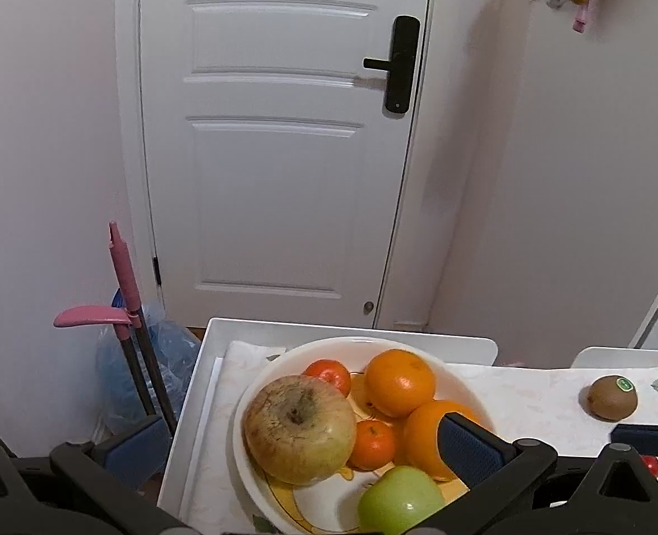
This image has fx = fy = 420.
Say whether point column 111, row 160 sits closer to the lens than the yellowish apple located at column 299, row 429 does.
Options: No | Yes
No
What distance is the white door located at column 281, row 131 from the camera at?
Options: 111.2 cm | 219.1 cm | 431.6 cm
111.2 cm
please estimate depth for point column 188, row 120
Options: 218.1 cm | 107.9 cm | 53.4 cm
107.9 cm
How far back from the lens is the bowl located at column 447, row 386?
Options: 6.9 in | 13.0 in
13.0 in
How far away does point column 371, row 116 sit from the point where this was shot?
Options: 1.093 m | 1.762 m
1.093 m
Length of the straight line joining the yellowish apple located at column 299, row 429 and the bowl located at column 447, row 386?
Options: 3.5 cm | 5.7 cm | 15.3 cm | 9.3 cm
15.3 cm
